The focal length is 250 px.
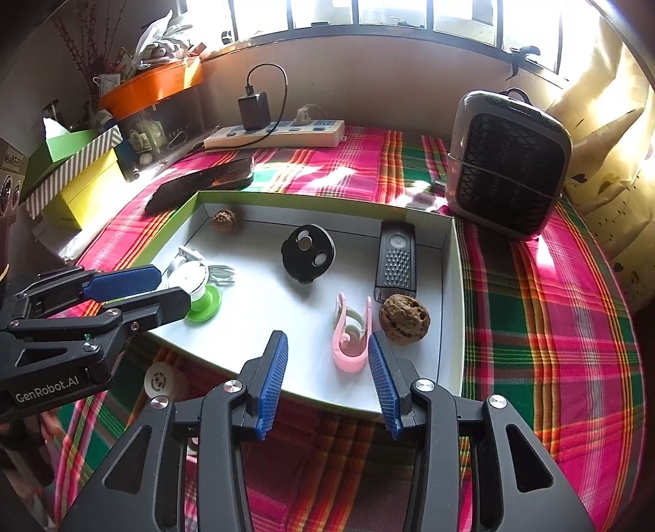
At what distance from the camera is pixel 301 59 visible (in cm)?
37.4

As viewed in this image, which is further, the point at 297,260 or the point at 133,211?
the point at 133,211

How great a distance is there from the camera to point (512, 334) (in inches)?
5.78

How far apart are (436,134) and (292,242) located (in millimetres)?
414

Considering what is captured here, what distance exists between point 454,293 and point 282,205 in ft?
0.512

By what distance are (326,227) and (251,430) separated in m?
0.180

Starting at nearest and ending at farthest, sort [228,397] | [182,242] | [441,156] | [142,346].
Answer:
[228,397] → [142,346] → [182,242] → [441,156]

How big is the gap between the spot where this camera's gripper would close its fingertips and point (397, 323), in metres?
0.041

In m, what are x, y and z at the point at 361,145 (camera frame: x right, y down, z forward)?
(0.057, -0.206, 0.361)

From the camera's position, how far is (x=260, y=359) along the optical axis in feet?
0.308

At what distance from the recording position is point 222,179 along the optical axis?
28.9cm

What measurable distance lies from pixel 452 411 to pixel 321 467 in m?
0.088

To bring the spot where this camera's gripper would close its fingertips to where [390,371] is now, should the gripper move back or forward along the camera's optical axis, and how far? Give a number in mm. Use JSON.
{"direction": "back", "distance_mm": 44}

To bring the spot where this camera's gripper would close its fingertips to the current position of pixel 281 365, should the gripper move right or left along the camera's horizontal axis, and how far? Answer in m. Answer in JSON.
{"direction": "left", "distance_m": 0.020}

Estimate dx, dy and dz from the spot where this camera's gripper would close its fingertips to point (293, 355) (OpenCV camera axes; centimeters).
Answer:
(-2.1, 1.4, 2.3)

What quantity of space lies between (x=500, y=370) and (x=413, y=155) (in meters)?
0.317

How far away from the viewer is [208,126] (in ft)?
1.733

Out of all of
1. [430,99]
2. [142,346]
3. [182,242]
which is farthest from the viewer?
[430,99]

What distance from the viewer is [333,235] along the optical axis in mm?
216

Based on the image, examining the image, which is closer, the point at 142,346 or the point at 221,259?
the point at 142,346

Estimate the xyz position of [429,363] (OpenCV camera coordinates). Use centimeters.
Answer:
(6.5, 5.5, 14.0)

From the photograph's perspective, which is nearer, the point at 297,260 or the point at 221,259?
the point at 297,260

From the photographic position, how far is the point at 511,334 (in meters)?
0.147

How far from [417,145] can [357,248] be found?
0.281m

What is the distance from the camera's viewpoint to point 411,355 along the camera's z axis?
14.6 cm

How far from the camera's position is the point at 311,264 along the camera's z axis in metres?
0.178

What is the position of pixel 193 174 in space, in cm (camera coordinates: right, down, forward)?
(-19.6, -14.9, 31.8)
